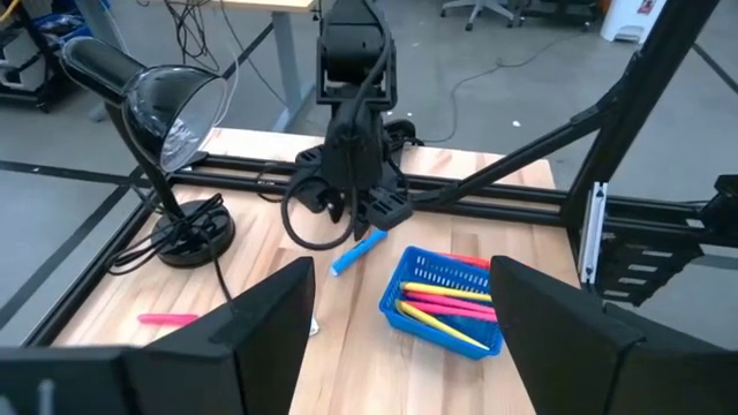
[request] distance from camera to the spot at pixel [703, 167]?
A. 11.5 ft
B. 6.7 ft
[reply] B
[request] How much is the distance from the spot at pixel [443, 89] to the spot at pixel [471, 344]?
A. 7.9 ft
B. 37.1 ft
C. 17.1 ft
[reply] A
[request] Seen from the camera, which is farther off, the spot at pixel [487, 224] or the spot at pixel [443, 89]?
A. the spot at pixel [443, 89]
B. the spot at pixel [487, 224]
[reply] A
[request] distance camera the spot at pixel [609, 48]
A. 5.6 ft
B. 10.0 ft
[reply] B
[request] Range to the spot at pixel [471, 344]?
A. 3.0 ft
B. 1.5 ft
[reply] B
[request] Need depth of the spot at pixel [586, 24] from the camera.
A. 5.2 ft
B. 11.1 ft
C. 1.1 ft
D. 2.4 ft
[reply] B
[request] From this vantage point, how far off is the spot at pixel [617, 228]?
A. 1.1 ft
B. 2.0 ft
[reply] B
